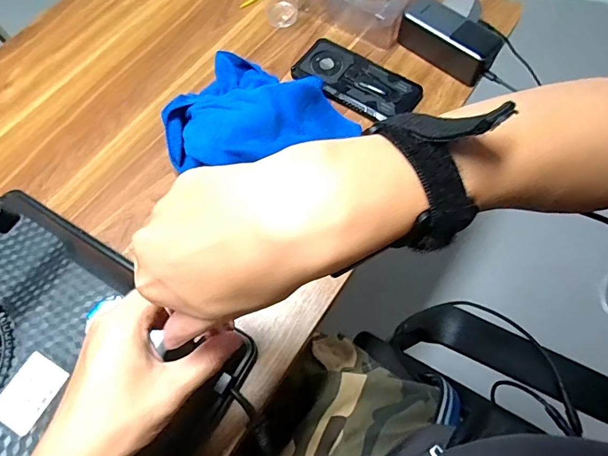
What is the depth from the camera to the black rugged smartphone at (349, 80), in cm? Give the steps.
Edge pixels: (302, 55), (412, 111)
Physical size parallel to the image plane: about 16.6 cm
Apparent size = sqrt((412 - 302)^2 + (111 - 55)^2) = 123 px
Focal length: about 420 px
Distance from the camera = focal length * physical size / apparent size = 420 * 16.6 / 123 = 56.7 cm
